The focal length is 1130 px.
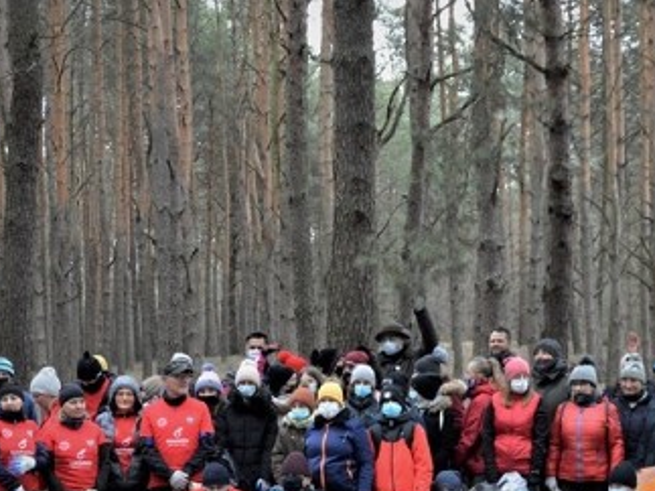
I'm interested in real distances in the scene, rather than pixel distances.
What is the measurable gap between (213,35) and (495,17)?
2488cm

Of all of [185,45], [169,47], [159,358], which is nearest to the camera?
[169,47]

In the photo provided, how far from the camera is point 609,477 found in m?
9.01

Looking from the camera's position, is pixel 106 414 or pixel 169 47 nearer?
pixel 106 414

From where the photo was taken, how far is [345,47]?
38.0 ft

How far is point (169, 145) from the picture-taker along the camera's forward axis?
18.2 m

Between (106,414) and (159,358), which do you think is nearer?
(106,414)

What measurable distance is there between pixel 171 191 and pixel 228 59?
2150 cm

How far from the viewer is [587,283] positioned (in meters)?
26.5

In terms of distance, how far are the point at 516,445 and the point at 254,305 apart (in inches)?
1017

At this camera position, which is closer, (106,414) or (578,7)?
(106,414)

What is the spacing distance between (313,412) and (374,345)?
2.36m

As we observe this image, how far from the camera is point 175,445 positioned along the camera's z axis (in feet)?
31.7

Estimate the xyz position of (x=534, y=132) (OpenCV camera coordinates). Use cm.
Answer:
(588, -319, 3172)

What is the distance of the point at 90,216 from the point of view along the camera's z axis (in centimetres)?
3704

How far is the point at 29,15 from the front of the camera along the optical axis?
38.6 ft

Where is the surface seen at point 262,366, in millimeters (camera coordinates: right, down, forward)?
(-639, 1220, 11550)

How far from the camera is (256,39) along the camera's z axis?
1134 inches

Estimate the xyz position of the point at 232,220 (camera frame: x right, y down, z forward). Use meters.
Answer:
(-2.44, -0.66, 29.99)

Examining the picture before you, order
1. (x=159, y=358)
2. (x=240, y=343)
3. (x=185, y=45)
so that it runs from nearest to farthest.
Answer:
(x=185, y=45), (x=159, y=358), (x=240, y=343)

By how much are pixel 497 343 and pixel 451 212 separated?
346 centimetres

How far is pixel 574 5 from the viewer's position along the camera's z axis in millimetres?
28476

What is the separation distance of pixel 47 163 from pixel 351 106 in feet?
59.3
